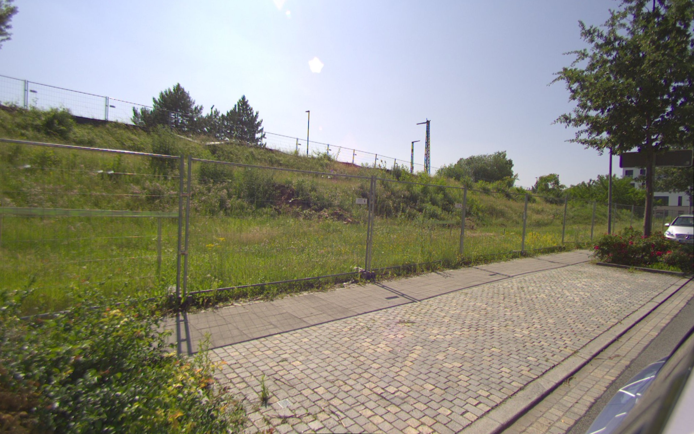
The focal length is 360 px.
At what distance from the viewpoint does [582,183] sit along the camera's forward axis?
2868 inches

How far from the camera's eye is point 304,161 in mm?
29422

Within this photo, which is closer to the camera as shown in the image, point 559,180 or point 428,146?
point 428,146

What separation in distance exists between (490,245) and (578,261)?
2.46 metres

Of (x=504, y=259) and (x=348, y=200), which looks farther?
(x=348, y=200)

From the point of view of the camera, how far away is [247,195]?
16021 millimetres

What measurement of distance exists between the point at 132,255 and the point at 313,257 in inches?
139

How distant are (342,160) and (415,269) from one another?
26.9 m

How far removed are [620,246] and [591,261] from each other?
82 cm

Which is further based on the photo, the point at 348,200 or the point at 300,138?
the point at 300,138

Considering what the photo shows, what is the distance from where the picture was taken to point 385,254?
7.98m

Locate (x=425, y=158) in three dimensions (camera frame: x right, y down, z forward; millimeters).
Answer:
(15091, -9417, 65177)

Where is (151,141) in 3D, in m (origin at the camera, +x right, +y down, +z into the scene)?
(-8.29, -2.98, 15.64)

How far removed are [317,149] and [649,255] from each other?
25.7 metres

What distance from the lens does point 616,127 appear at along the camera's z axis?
36.1ft

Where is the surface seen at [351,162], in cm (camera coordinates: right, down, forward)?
(87, -467, 3468)

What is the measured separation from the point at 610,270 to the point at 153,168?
625 inches

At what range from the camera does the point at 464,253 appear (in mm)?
9545

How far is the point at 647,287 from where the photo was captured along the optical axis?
719 centimetres

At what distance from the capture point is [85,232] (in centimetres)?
829

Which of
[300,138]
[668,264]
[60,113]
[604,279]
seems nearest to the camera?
[604,279]

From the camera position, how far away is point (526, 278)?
7.74m

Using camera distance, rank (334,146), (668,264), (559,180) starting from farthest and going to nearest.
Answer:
(559,180), (334,146), (668,264)
